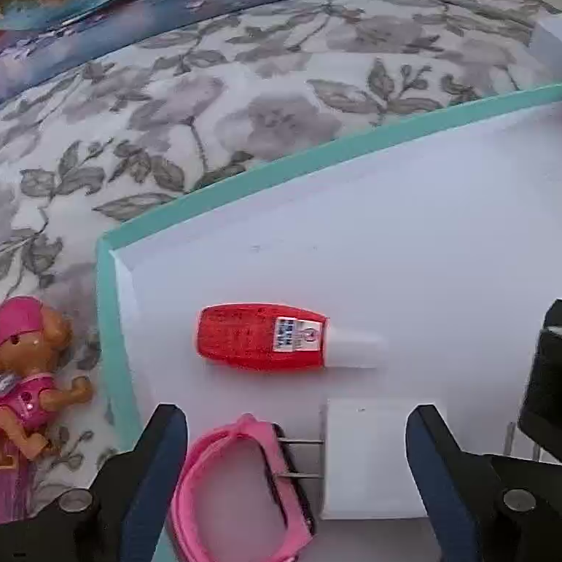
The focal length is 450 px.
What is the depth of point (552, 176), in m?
0.213
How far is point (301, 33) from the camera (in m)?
0.305
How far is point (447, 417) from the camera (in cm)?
16.7
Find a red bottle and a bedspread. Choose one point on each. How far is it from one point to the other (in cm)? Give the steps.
Red bottle: pixel (240, 336), depth ≈ 17.4 cm
Bedspread: pixel (447, 43), depth ≈ 28.2 cm
Gap across the image ≈ 24.6 cm
Depth gap = 28.2 - 17.4 = 10.8 cm
Total distance = √(gap across the image² + depth gap²) = √(24.6² + 10.8²) = 26.9 cm
